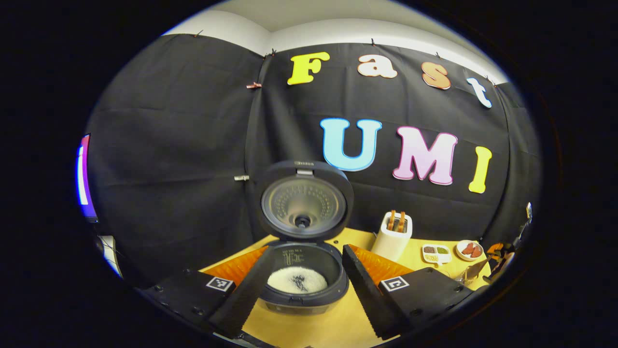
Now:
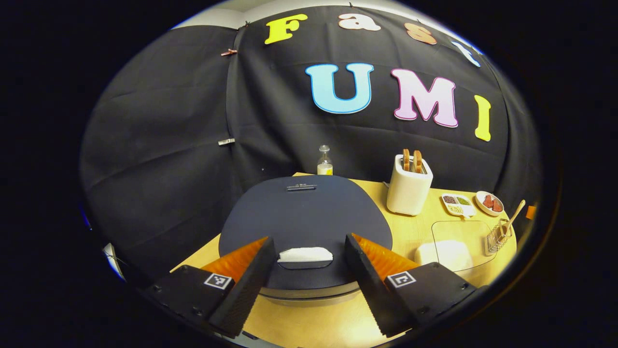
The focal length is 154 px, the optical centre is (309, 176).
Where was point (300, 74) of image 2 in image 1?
[315, 126]
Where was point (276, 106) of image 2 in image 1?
[290, 154]
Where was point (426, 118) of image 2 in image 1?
[421, 177]
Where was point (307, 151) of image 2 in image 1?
hidden
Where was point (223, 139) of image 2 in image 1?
[238, 175]
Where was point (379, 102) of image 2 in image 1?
[381, 161]
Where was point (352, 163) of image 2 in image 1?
[349, 214]
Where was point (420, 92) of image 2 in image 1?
[420, 151]
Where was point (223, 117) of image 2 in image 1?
[242, 154]
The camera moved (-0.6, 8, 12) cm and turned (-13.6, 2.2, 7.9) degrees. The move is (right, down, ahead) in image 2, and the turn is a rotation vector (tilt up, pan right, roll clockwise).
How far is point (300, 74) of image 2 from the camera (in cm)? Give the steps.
In image 1: (315, 126)
Lens distortion: too large to triangulate
Estimated depth ≈ 63.1 cm
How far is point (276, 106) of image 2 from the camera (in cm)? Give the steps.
In image 1: (290, 154)
Lens distortion: too large to triangulate
Estimated depth ≈ 73.3 cm
